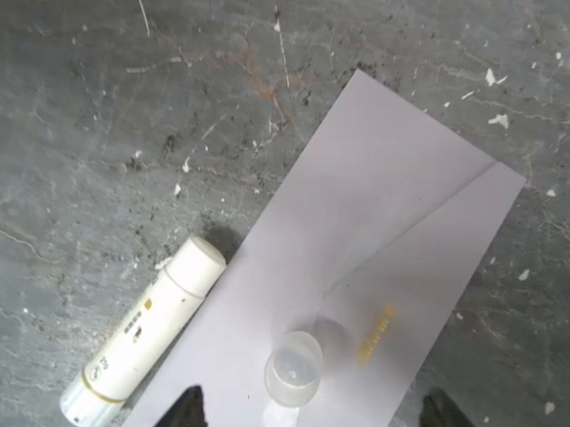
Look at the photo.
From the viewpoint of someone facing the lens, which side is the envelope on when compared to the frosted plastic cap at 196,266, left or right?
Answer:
left
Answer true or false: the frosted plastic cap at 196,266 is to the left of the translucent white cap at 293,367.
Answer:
true
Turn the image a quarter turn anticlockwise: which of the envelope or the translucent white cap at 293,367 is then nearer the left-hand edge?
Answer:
the envelope
